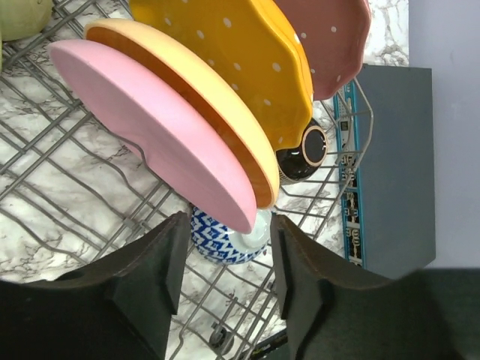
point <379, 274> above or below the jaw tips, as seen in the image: Below.
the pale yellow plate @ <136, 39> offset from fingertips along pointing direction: 3 inches.
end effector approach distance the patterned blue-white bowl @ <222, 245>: 3 inches.
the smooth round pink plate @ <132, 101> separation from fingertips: 3 inches.
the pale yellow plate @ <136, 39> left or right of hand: Left.
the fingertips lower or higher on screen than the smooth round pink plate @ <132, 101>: Lower.
